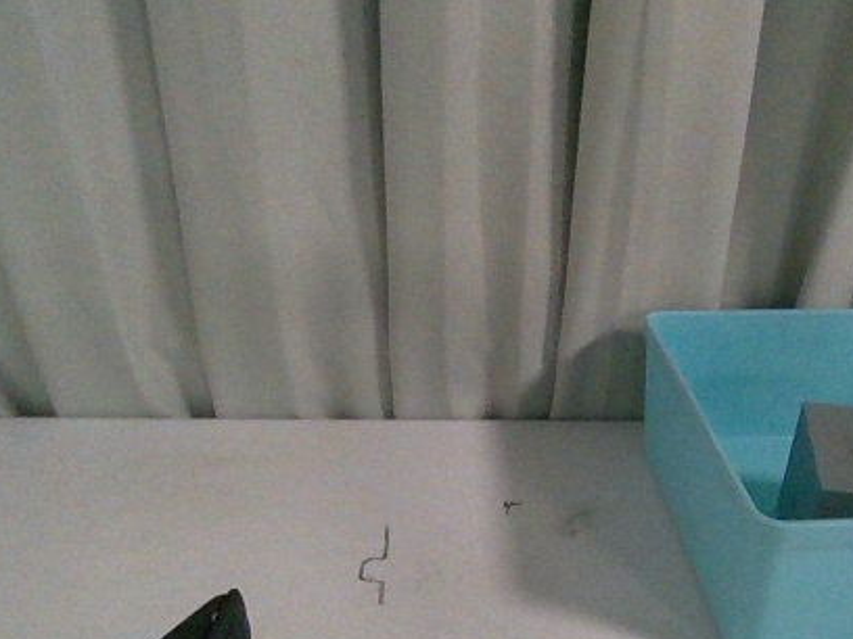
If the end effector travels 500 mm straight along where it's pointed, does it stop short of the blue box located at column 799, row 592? nope
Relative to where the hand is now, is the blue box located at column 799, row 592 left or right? right
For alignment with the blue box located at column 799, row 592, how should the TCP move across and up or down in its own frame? right: 137 mm / down: 197 mm
